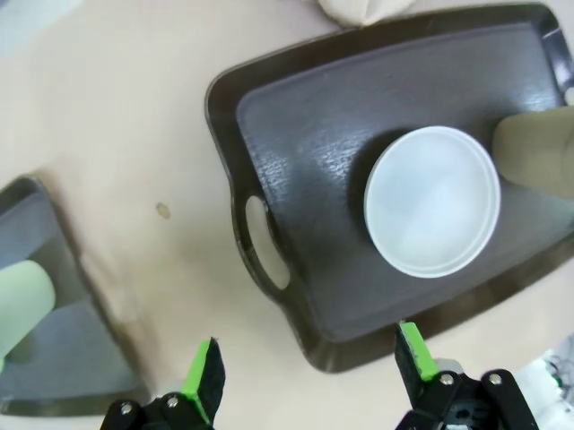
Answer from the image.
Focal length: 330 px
how far away is the spot at pixel x=475, y=38 from the spot at pixel x=105, y=81
Answer in cm. Tell me briefly.
Answer:
Roughly 37.3cm.
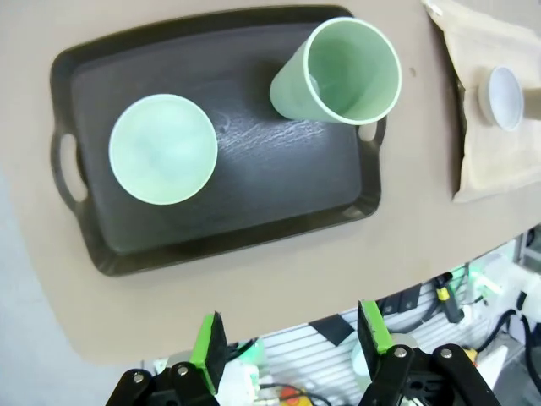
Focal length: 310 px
how far away is the spot at pixel x=341, y=211 from the spot at pixel x=87, y=89
Answer in cm. Tell me briefly.
Answer:
Roughly 38.5cm.
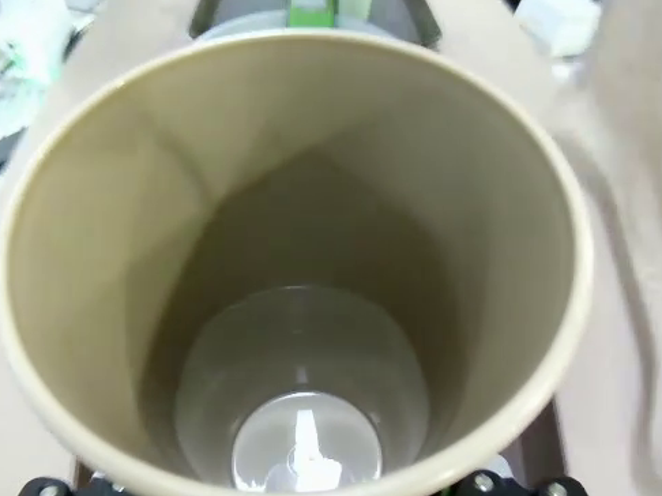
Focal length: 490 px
how far away is the spot at pixel x=6, y=495 from the spot at pixel x=37, y=127
Answer in cm. Tell me briefly.
Answer:
Roughly 36.4cm.
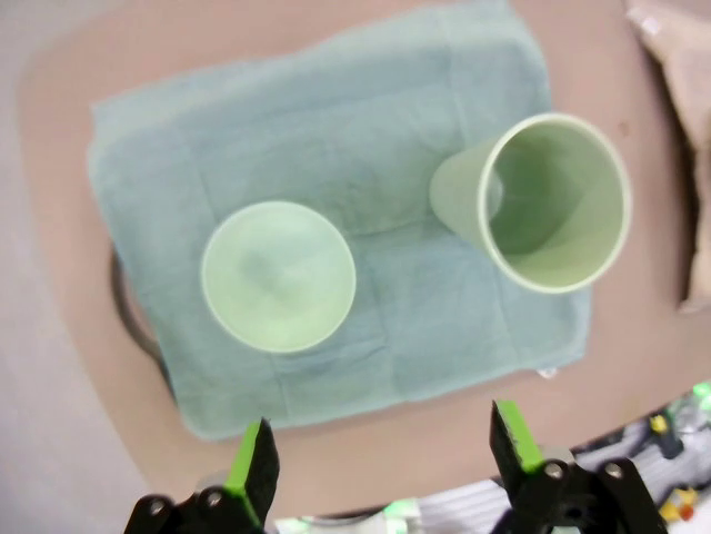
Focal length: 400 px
how far away is the spot at pixel x=208, y=367 from the spot at pixel x=161, y=470
Answer in cm. Tell me briefly.
Answer:
Roughly 15.8cm.
